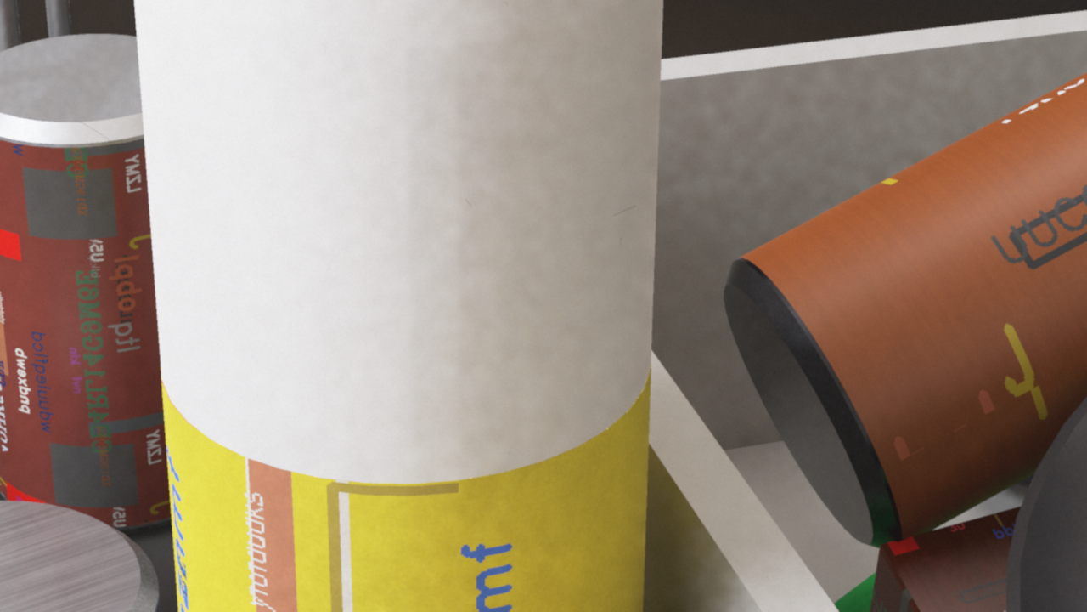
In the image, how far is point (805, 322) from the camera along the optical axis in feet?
1.73

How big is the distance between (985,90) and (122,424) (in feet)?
0.82

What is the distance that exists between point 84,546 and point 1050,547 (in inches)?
9.37

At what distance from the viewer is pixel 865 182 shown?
683mm

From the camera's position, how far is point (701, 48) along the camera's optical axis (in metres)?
1.01

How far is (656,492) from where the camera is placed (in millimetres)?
489

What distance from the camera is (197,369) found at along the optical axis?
1.372ft

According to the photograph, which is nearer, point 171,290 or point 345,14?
point 345,14

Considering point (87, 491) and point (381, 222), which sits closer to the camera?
point (381, 222)

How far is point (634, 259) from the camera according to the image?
0.42 m

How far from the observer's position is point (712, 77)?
0.65m

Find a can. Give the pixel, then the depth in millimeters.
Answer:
(79, 286), 634 millimeters

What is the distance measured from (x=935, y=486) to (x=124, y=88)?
0.773 feet

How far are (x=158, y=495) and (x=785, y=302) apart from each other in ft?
0.70

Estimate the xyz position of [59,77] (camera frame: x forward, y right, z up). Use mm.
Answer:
(641, -125, 59)

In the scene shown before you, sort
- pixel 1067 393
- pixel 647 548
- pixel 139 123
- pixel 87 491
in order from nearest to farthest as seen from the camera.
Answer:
pixel 647 548 → pixel 1067 393 → pixel 139 123 → pixel 87 491

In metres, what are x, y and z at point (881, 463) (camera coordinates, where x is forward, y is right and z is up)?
(0.525, 0.071, -0.033)

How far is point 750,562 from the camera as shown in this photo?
1.487ft
